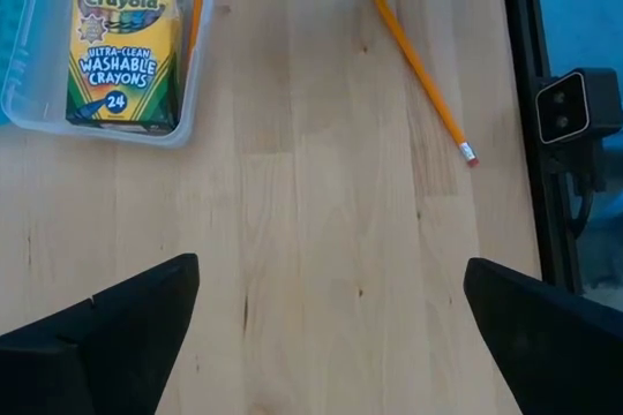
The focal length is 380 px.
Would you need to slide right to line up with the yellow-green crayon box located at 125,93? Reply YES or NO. NO
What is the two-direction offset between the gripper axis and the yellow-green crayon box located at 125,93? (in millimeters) left: 132 mm, up: 44 mm
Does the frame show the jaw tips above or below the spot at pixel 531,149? below
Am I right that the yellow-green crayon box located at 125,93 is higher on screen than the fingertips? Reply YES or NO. YES
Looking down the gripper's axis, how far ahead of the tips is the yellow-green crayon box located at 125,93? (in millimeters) roughly 176 mm
